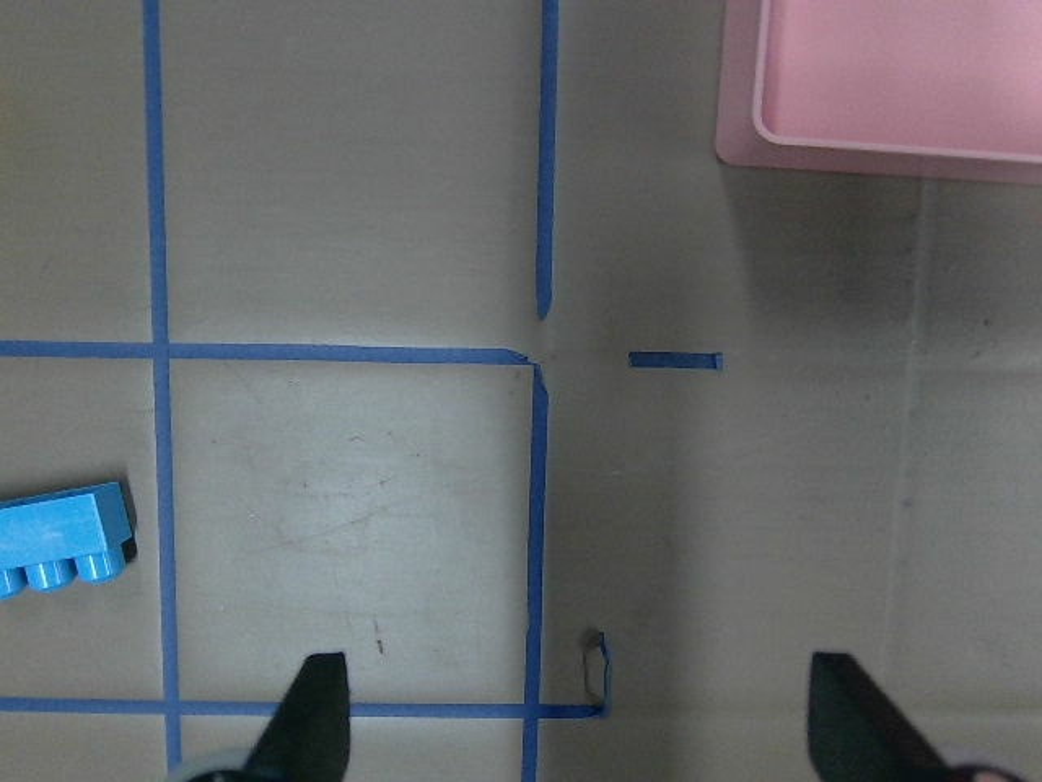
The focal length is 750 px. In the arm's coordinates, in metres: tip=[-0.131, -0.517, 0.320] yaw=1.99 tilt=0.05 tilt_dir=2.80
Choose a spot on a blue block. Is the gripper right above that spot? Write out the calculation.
Blue block: pixel (61, 540)
Going straight down, the gripper lands at: (530, 444)
Offset right in the picture ≈ -0.288 m
Offset up in the picture ≈ -0.047 m
Picture right, in the arm's axes = (cos(yaw), sin(yaw)) = (cos(1.99), sin(1.99)) = (-0.407, 0.913)
Picture up, in the arm's axes = (-sin(yaw), cos(yaw)) = (-0.913, -0.407)
Move = offset right * picture right + offset up * picture up = -0.288 * (-0.407, 0.913) + (-0.047) * (-0.913, -0.407) = (0.160, -0.244) m
Target = tip + move = (-0.131, -0.517) + (0.160, -0.244) = (0.029, -0.761) m
Distance to move = sqrt(0.160^2 + (-0.244)^2) = 0.292 m
Lined up (within 0.02 m)? 0.292 >= 0.02, so no
